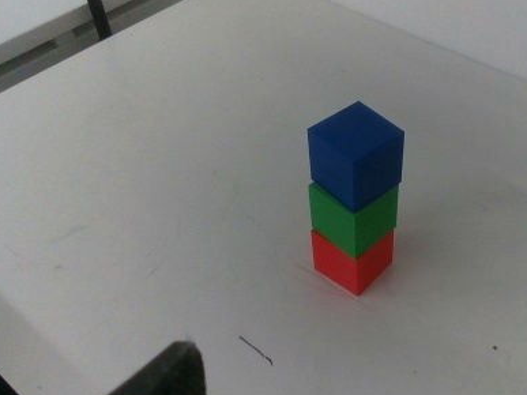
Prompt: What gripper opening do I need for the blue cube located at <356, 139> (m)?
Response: 0.073 meters wide.

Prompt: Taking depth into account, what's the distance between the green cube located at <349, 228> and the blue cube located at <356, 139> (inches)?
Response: The distance is about 2.9 inches.

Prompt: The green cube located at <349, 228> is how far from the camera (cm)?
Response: Looks like 46.0 centimeters.

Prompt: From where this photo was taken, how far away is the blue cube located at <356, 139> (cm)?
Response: 41.6 centimeters or so.

